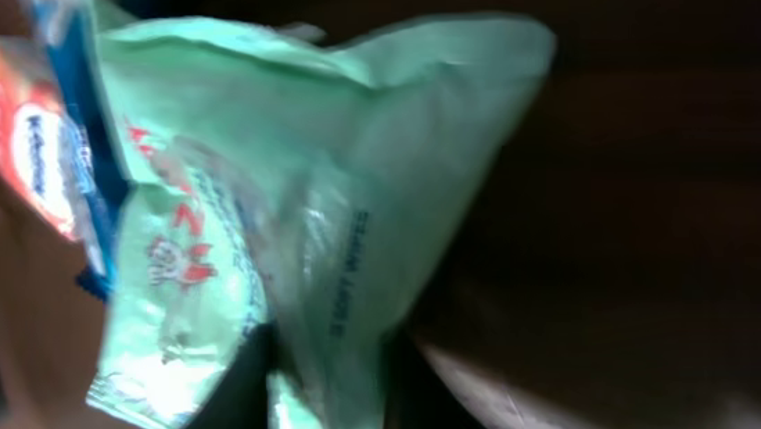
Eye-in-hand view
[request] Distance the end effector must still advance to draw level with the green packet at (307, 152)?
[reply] 0.3 inches
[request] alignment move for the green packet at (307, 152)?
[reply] left 0.1 inches, then up 1.7 inches
